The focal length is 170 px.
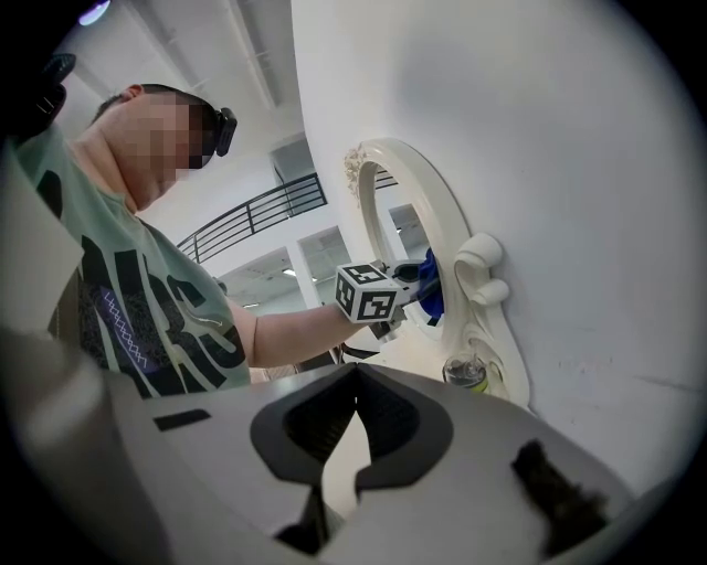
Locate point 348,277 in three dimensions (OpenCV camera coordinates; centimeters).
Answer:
(-0.6, -0.2, 22.0)

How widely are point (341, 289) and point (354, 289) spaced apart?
3.6 cm

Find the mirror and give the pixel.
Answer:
(411, 221)

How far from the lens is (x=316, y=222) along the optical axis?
11.050 feet

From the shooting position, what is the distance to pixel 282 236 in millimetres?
3311

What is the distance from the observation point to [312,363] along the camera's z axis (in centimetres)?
114.2

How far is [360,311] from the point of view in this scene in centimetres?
22.3

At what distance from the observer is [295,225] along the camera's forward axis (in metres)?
3.341

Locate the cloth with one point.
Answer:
(433, 292)

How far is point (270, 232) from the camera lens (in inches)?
130.08

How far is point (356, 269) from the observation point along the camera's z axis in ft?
0.768

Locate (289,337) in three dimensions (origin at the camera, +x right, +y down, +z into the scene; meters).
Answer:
(-0.130, 0.119, 0.321)

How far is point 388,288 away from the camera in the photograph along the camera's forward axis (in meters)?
0.211

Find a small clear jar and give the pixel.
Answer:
(470, 373)
